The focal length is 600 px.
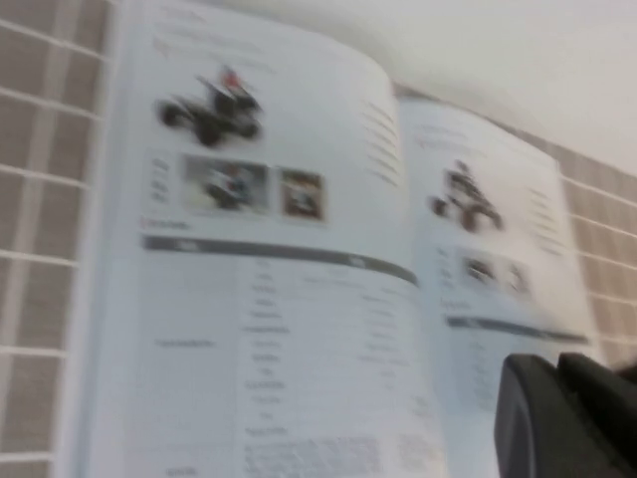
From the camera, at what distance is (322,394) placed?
0.28 metres

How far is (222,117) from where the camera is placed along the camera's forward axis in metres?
0.31

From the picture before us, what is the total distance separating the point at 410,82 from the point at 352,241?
0.17 meters

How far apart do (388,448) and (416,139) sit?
21.3 centimetres

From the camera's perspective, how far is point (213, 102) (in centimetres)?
30.8

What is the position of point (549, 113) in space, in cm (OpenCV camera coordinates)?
(19.2, -11.0, 49.7)

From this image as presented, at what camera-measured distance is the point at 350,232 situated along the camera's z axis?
32.5 cm

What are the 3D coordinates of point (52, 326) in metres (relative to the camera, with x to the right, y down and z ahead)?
(-0.102, 0.031, 0.235)

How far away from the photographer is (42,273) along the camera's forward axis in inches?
9.47

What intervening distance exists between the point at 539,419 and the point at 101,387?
0.622ft

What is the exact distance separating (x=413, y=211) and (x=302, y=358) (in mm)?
146

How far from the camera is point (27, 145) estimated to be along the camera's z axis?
0.26 metres

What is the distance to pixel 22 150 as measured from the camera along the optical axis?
0.834 ft

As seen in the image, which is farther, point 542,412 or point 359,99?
point 359,99

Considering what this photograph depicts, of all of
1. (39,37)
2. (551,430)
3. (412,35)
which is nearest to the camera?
(551,430)

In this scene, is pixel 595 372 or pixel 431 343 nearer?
pixel 595 372

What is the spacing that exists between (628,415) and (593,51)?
16.32 inches

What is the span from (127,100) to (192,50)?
0.166 ft

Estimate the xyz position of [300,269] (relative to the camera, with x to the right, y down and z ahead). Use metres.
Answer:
(-0.007, 0.011, 0.296)

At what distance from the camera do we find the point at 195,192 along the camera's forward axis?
0.28 meters

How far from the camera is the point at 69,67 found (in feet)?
0.93

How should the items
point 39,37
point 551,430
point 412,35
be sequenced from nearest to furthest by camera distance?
1. point 551,430
2. point 39,37
3. point 412,35
